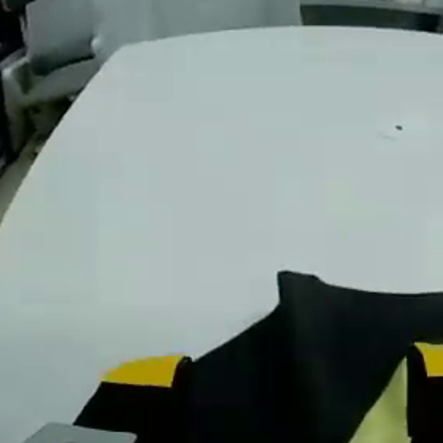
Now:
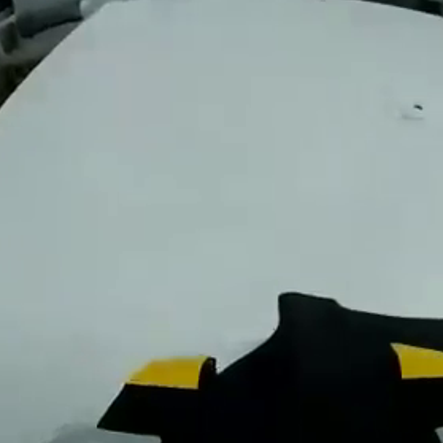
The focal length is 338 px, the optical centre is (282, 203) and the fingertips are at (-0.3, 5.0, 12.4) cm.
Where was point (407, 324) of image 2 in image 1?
[380, 298]
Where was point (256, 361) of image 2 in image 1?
[254, 335]
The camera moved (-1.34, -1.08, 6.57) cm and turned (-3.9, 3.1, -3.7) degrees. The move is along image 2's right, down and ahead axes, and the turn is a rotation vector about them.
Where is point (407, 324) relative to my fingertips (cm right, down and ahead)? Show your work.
Same point in image 1: (380, 298)
Lens distortion: too large to triangulate
Depth ≈ 15.1 cm
Right of the camera ≈ 6.2 cm
Down from the camera ≈ 6.0 cm
From the fingertips = (right, down, depth) − fingertips = (6.2, 6.0, 15.1) − (-0.3, 5.0, 12.4) = (6.5, 1.0, 2.7) cm
If I closed now, would that point be between the fingertips? no
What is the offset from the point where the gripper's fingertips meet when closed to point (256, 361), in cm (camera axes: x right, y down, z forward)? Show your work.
Same point in image 1: (254, 335)
Lens distortion: too large to triangulate
Depth ≈ 13.0 cm
Right of the camera ≈ -1.1 cm
Down from the camera ≈ 6.6 cm
From the fingertips = (right, down, depth) − fingertips = (-1.1, 6.6, 13.0) − (-0.3, 5.0, 12.4) = (-0.8, 1.6, 0.6) cm
If I closed now, would that point be between the fingertips? maybe
